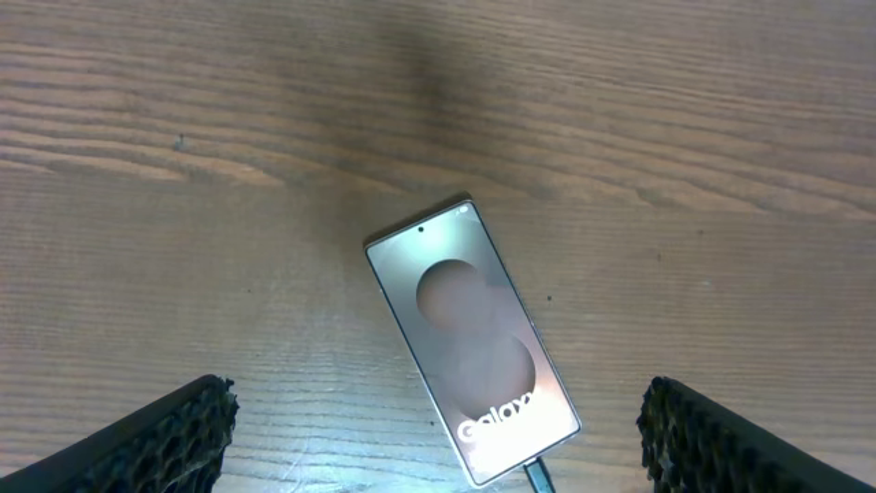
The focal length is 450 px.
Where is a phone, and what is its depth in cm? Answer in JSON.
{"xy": [494, 385], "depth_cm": 27.2}
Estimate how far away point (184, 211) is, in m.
0.270
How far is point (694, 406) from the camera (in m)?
0.083
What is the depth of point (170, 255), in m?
0.266
